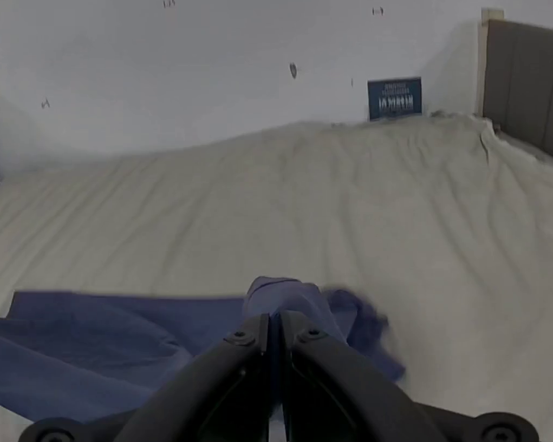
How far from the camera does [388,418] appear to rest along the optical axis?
0.054 metres

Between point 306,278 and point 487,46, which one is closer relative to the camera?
point 306,278

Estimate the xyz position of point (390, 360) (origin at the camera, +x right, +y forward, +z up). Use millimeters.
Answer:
(122, 302, -155)

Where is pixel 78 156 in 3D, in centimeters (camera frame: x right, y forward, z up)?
(-80.9, 107.1, 24.1)

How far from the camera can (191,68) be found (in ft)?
2.792

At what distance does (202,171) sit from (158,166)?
17.6cm

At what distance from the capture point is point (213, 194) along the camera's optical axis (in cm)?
65.3

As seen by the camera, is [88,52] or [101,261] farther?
[88,52]

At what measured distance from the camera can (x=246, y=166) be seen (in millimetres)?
739

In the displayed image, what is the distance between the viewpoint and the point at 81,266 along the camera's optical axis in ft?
1.698

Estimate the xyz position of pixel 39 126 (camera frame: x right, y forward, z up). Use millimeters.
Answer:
(-996, 996, 363)

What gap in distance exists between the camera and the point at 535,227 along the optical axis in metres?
0.378

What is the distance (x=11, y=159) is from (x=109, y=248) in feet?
3.783

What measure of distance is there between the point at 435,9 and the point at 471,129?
0.388 m

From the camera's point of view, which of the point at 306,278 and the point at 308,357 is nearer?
the point at 308,357

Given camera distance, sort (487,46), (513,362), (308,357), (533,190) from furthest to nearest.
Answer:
(487,46)
(533,190)
(513,362)
(308,357)

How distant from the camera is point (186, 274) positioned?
0.470m

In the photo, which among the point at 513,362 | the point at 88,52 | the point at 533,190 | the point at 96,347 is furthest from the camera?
the point at 88,52

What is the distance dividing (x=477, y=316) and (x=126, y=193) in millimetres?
778

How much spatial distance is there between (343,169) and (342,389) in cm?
61.2

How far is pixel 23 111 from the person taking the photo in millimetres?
958

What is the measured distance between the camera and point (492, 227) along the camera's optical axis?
0.409 m

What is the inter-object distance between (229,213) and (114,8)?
788mm
